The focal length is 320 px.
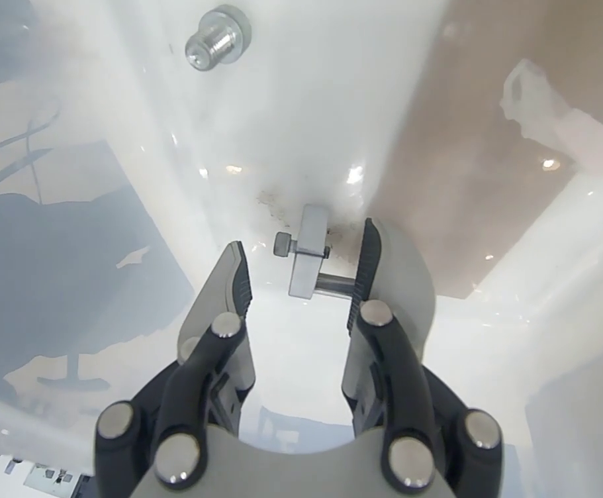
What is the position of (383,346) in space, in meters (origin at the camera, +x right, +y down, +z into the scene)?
(0.022, 0.025, 0.082)

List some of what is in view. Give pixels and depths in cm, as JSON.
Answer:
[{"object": "white plastic clip", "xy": [551, 120], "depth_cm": 9.3}, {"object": "stubby bolt", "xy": [218, 40], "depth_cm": 7.7}]

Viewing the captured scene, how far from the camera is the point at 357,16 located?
7.9 centimetres

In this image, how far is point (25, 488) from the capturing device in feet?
13.43

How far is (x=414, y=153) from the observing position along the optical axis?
0.11 m

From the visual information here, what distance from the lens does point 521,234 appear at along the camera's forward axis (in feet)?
0.42

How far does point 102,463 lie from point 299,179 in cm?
10.1

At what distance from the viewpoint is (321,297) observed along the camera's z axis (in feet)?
0.60

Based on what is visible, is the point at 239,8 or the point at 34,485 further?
the point at 34,485

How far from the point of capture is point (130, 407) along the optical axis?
7.0 cm

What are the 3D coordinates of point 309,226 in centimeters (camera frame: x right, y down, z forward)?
(0.4, -0.9, 12.3)

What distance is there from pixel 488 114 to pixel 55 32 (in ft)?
0.43

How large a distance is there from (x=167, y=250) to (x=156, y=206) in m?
0.03

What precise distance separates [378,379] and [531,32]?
0.307 feet

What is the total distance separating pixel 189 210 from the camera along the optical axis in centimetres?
13.8

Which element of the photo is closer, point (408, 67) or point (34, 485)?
point (408, 67)

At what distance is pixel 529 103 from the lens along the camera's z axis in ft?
0.30

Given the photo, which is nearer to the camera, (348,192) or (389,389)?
(389,389)
